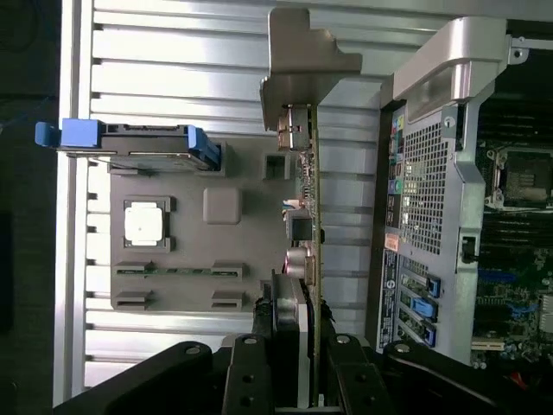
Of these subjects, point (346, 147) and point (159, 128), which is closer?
point (159, 128)

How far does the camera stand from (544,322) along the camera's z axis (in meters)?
0.404

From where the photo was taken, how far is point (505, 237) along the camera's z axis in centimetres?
40.1

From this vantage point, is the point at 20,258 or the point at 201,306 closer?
the point at 201,306

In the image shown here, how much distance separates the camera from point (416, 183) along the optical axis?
326mm

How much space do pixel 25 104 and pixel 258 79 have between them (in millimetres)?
1266

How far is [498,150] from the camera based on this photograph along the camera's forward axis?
0.393 metres

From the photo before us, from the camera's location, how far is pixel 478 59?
0.244 m

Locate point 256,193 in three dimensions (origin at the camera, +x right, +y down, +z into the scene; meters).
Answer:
(-0.023, -0.022, 0.407)

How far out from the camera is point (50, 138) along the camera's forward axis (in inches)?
9.84

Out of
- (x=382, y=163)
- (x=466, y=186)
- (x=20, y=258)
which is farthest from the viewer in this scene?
(x=20, y=258)

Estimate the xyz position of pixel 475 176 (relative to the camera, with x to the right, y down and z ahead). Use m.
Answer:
(0.148, -0.026, 0.250)

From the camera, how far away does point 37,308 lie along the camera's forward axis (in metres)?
1.294

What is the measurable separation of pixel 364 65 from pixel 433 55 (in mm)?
144

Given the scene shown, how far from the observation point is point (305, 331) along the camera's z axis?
0.118m

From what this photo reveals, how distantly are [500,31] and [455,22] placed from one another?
0.032 m

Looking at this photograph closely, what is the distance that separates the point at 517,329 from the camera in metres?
0.408

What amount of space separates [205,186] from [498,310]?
38.3 centimetres

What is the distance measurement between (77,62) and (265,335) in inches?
16.90

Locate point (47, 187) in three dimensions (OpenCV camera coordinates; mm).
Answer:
(-860, -92, 1271)

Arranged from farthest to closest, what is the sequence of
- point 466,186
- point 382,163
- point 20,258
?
point 20,258, point 382,163, point 466,186

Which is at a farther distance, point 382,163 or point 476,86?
point 382,163
